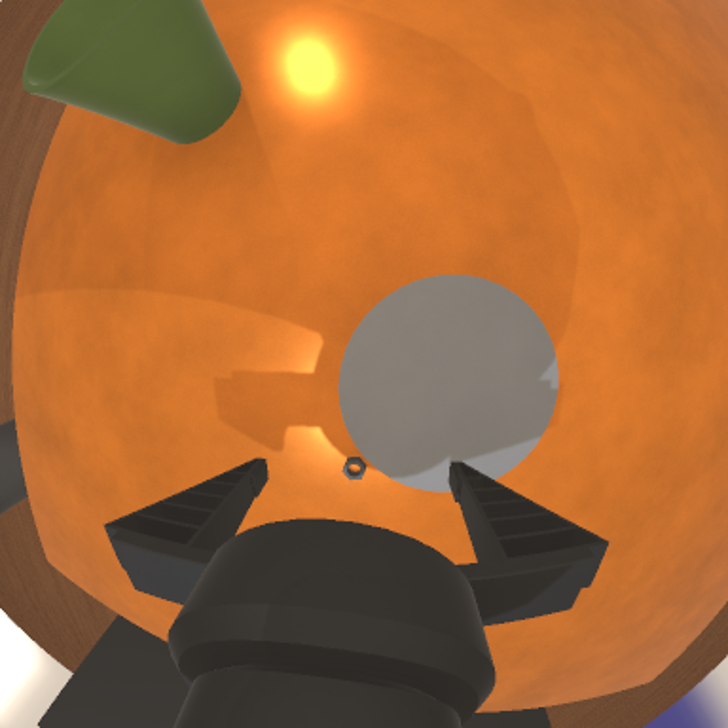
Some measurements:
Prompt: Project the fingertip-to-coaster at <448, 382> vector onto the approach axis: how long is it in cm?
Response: Around 1.3 centimeters.

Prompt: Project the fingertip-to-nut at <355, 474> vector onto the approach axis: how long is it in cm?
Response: Around 1.4 centimeters.

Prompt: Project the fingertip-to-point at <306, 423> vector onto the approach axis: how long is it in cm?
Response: Around 1.8 centimeters.

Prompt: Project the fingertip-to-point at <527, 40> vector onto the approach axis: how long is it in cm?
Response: Around 1.6 centimeters.

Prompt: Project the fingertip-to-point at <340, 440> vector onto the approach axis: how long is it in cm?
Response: Around 1.8 centimeters.

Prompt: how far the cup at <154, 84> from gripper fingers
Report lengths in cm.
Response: Around 17.2 centimeters.

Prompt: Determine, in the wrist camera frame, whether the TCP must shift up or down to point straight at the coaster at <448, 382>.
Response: Up.

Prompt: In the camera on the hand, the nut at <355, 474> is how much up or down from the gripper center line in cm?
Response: Down 0.9 centimeters.

